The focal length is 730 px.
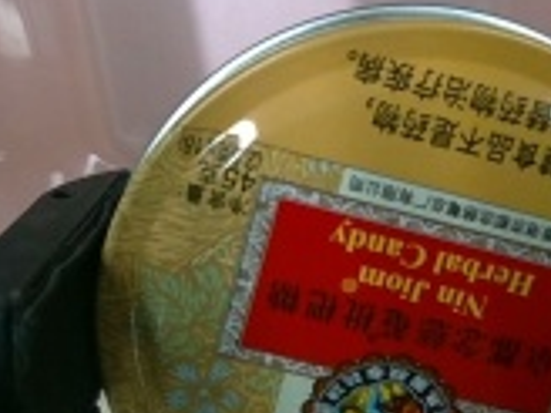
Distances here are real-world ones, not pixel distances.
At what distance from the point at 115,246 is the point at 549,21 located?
0.22 metres

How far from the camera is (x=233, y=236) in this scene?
68 millimetres

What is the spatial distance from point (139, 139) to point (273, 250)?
20.0 centimetres

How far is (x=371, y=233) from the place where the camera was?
0.07 metres

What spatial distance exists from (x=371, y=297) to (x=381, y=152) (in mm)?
14

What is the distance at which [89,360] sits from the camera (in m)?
0.08

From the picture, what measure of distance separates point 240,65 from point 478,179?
0.02m

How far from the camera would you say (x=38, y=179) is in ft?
0.87

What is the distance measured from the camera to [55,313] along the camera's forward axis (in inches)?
2.74

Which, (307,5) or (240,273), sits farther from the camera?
(307,5)

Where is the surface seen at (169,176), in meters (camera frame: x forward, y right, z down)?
(0.068, -0.010, -0.003)

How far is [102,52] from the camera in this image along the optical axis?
254 millimetres

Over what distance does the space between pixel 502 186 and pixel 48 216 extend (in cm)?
4.8

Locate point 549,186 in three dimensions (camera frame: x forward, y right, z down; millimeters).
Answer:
(65, 25, -2)

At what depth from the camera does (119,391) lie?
7.6 centimetres

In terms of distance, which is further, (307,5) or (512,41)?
(307,5)

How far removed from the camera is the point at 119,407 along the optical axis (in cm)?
7.6

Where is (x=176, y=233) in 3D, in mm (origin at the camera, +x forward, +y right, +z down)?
(69, -9, 2)

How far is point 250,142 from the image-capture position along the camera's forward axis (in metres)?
0.07

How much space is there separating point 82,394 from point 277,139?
0.110ft

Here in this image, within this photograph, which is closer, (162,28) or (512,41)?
(512,41)
